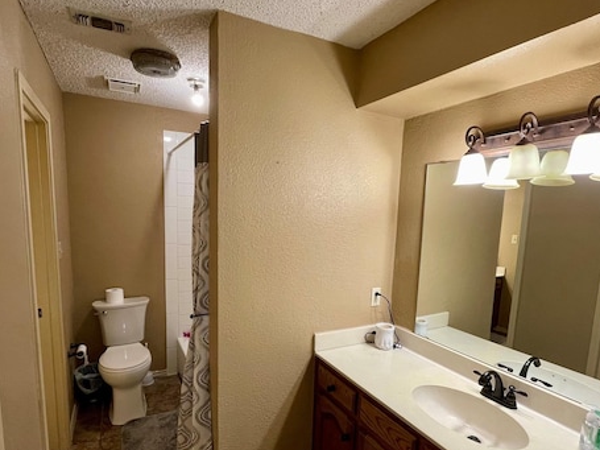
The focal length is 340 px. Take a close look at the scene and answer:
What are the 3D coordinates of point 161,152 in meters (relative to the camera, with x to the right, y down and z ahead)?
(-1.20, -0.61, 2.95)

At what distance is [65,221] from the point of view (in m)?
2.44

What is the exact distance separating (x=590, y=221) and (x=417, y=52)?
97 centimetres

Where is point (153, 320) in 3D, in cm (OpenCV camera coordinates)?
(-133, 87, 296)

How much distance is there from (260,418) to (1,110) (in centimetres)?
171

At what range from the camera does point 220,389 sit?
5.18 feet

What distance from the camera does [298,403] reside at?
1.79 m

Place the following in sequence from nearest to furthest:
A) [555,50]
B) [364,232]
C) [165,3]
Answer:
[555,50] → [165,3] → [364,232]

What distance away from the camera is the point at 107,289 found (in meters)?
2.74

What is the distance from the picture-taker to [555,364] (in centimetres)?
136

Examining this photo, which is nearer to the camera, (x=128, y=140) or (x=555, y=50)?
(x=555, y=50)

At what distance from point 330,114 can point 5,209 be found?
145 centimetres

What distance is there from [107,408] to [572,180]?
10.5 ft

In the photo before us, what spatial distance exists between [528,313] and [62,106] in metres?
3.27

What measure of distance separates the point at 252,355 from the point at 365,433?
640mm

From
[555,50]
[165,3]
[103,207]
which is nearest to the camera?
[555,50]

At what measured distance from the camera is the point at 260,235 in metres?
1.65

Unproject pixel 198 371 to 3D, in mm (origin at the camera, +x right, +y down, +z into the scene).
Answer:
(-552, 798, 1739)

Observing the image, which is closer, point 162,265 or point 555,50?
point 555,50

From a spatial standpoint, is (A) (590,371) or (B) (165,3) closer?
(A) (590,371)

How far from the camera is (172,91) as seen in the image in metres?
2.53

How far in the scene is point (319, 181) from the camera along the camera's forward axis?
5.93 ft

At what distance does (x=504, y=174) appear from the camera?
1530 mm
